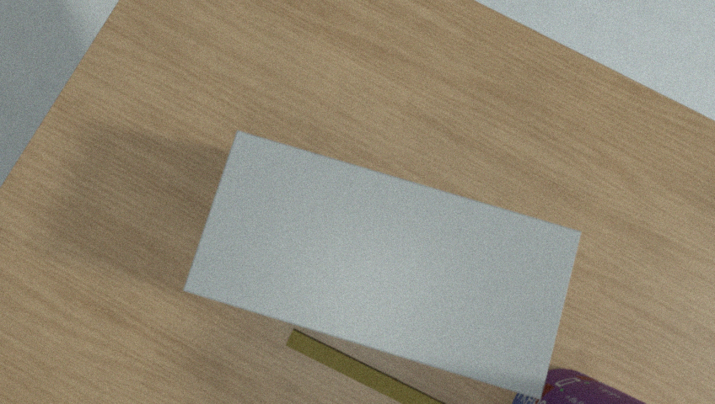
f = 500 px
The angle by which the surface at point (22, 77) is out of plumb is 0 degrees.
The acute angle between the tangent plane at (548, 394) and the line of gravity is 0 degrees.
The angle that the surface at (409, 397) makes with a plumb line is 90 degrees.
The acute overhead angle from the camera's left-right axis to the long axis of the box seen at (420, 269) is 17 degrees.
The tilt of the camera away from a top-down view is 7 degrees.
